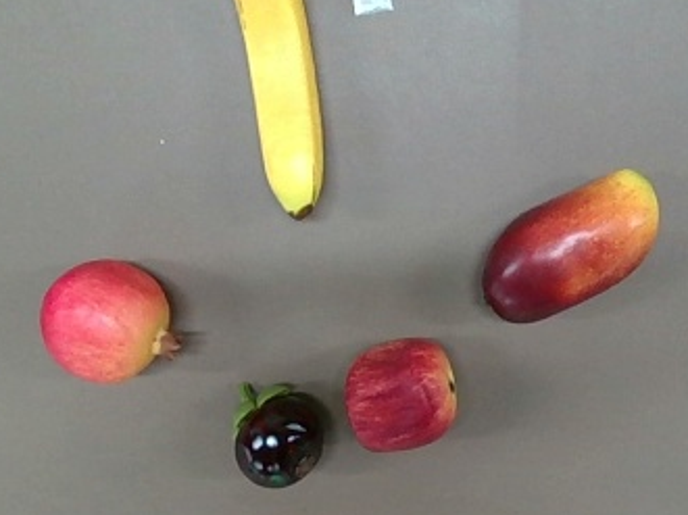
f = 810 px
Q: Assuming the lens faces south, is the apple at (399,382) west or east of the dark fruit at (278,422)?
A: east B: west
A: B: west
Q: After a horizontal flip of the image, would the apple at (399,382) sit on the right side of the dark fruit at (278,422)?
A: no B: yes
A: A: no
